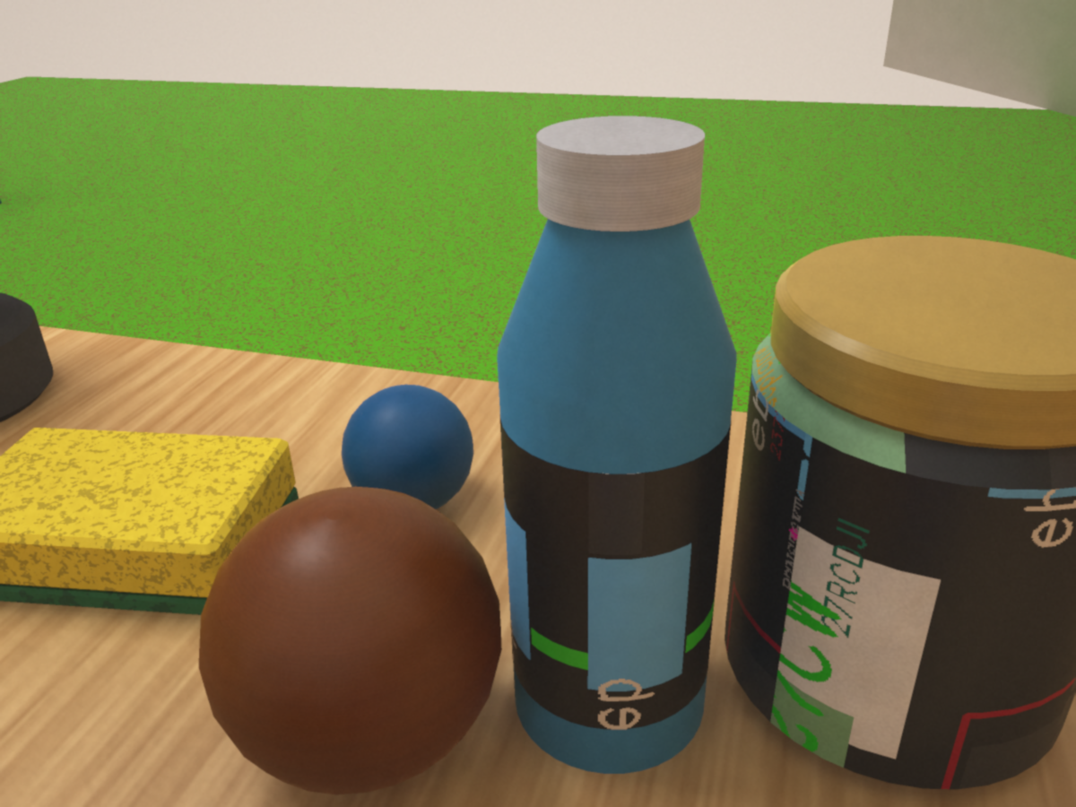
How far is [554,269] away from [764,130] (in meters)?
3.890

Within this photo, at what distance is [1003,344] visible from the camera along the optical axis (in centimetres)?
16.3

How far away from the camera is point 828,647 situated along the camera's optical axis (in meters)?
0.191

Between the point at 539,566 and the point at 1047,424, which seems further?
the point at 539,566

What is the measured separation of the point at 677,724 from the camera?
0.208 m

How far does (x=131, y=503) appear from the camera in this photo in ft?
0.871

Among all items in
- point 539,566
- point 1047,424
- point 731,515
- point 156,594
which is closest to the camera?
point 1047,424

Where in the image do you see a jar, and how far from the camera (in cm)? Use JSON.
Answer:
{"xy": [912, 509], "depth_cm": 16.6}

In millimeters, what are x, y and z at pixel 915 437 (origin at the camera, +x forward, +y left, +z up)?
(165, -69, -6)

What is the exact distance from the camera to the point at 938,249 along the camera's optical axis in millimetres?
206

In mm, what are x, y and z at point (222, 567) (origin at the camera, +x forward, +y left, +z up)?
(194, 68, -35)

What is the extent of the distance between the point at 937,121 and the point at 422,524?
4.211m

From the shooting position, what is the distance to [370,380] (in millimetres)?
384

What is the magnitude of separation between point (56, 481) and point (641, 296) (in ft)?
0.683

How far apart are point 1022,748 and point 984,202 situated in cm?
304.3

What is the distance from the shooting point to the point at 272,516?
19.5 centimetres

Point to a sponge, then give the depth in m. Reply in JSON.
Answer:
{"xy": [131, 515], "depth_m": 0.260}

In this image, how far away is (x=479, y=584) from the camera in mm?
194

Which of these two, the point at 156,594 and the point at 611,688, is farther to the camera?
the point at 156,594
